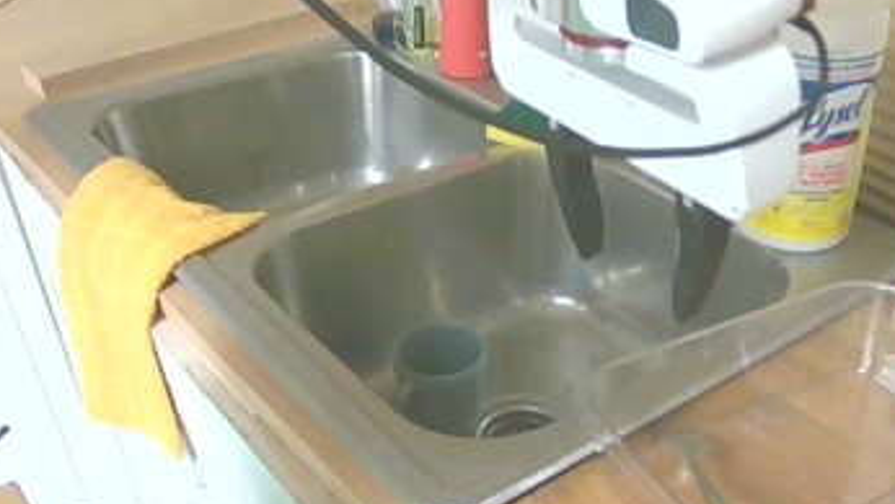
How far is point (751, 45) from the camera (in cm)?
43.3
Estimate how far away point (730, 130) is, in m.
0.433
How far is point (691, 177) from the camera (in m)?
0.477
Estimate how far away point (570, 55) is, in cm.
51.7
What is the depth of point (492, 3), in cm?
54.9
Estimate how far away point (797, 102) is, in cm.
44.7
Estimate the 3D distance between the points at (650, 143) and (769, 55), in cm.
7.7
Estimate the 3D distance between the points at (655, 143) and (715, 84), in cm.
6.8
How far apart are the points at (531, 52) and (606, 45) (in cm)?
8.2
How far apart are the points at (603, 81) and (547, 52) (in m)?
0.047
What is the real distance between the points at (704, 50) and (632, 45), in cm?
4.7
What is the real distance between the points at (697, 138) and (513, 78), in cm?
14.9
